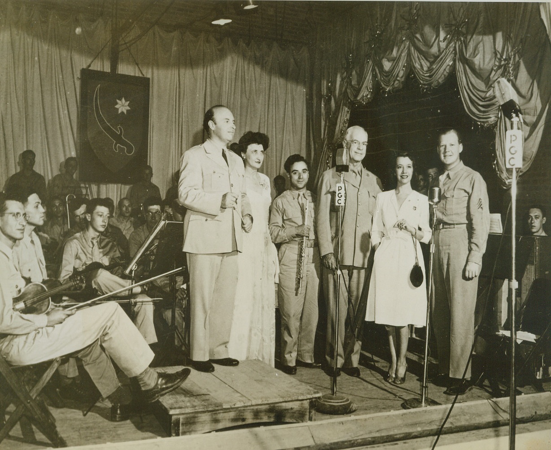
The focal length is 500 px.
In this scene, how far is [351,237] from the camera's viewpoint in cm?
414

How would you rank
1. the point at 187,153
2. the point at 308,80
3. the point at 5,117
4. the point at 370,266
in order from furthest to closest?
the point at 308,80 > the point at 5,117 > the point at 370,266 > the point at 187,153

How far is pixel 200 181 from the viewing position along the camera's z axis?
3.59m

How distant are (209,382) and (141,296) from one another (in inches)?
43.5

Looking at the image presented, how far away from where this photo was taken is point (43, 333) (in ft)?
9.61

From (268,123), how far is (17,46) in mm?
3139

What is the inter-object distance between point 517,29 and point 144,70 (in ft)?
14.1

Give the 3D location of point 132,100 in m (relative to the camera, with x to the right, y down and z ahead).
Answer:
(-1.52, -1.32, 5.30)

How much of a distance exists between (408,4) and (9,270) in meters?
3.82

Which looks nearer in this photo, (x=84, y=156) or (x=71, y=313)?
(x=71, y=313)

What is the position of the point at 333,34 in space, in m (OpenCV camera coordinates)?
(0.61, -2.02, 5.30)

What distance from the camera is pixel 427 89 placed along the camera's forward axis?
5.04m

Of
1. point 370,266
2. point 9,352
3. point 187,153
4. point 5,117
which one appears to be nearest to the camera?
point 9,352

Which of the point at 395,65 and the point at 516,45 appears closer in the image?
the point at 516,45

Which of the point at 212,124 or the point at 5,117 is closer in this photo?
the point at 212,124

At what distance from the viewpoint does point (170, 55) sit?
655 cm

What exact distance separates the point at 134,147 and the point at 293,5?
7.63ft

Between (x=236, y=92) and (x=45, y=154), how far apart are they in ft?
8.41

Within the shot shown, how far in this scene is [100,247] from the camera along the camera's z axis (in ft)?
13.3

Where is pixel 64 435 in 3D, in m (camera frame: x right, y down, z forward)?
(-1.19, 1.20, 2.83)

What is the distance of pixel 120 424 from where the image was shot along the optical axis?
302 centimetres

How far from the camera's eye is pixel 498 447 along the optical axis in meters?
3.35

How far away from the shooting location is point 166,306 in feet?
13.8
